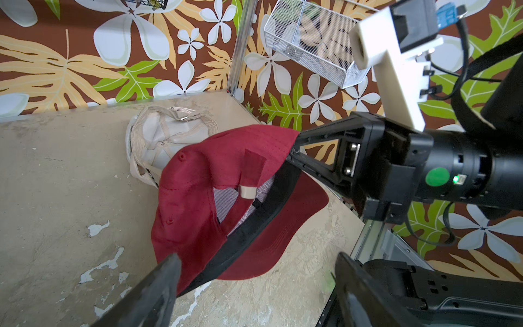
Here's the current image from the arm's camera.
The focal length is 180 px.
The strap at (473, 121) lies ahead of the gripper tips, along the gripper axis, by 8 cm.
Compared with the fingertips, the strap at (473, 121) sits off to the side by 17 cm right.
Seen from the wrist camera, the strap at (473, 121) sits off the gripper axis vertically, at 5 cm up.
